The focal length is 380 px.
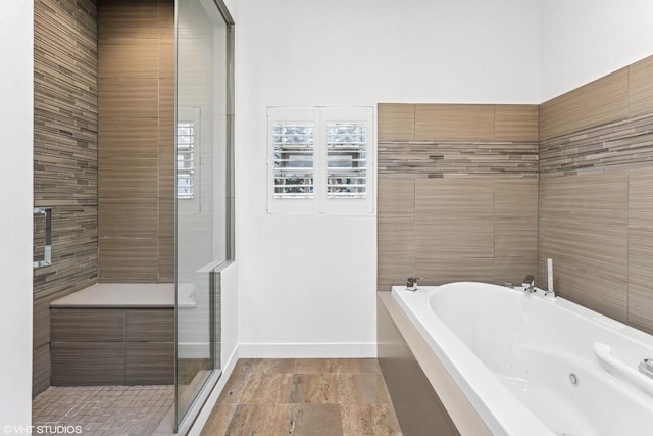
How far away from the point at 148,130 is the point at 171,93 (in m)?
0.33

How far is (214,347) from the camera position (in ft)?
7.59

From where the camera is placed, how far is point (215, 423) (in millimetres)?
2031

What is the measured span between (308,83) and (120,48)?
1.41 metres

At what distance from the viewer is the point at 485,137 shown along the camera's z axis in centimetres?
292

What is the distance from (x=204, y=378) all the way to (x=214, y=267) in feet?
2.07

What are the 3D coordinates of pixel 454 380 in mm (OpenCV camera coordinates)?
(489, 620, 1464)

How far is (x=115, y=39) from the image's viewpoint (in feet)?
9.34

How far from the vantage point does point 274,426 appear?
2.01 meters

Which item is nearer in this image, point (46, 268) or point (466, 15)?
point (46, 268)

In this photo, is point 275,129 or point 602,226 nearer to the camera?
point 602,226

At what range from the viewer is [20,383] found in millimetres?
849

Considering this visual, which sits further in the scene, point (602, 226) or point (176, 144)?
point (602, 226)

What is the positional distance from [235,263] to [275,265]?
1.00 ft

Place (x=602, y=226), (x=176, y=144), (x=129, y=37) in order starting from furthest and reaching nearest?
(x=129, y=37) > (x=602, y=226) > (x=176, y=144)

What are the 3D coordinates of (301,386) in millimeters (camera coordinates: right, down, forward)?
(-159, 1073, 2443)

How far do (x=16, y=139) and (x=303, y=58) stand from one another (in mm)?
2309

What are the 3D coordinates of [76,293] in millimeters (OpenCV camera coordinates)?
(-1693, 510, 2590)

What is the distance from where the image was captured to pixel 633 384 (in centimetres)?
158

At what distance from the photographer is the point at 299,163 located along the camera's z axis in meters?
2.87

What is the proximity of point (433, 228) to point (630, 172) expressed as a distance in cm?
124

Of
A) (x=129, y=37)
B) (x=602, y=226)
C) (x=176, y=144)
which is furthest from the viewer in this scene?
(x=129, y=37)

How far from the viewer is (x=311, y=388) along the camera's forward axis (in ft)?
7.93
